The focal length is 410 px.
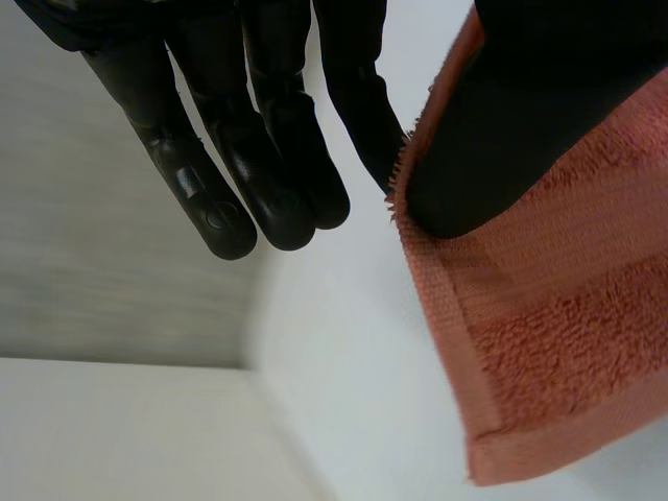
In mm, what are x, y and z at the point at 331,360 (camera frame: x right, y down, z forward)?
(-4, 114, 439)

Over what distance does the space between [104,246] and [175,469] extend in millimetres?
276

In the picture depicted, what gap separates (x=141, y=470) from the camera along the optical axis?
1.339 feet

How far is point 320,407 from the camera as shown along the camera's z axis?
448 mm

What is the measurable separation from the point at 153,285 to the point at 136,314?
0.048 metres

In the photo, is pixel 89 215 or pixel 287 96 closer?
pixel 287 96

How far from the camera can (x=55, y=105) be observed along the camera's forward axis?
426 millimetres

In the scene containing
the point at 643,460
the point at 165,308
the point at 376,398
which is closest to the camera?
the point at 643,460

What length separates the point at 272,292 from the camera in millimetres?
570

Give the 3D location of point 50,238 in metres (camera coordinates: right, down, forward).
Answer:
(-0.334, -0.018, 0.477)

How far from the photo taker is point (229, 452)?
47.0 centimetres

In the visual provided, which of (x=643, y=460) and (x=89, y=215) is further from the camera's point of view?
(x=89, y=215)

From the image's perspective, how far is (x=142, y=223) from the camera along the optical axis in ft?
1.692

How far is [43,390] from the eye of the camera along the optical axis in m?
0.465

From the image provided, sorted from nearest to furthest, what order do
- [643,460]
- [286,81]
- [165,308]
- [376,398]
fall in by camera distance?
[286,81]
[643,460]
[376,398]
[165,308]

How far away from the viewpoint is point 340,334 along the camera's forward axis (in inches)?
16.97

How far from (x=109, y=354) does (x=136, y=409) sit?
0.111 meters

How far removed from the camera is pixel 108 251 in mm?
511

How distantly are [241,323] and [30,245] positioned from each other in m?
0.294

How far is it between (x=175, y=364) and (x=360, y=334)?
1.144ft

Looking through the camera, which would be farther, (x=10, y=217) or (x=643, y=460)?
(x=10, y=217)

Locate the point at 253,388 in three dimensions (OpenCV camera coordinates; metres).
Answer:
(-0.118, 0.195, 0.591)

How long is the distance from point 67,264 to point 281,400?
1.022 feet
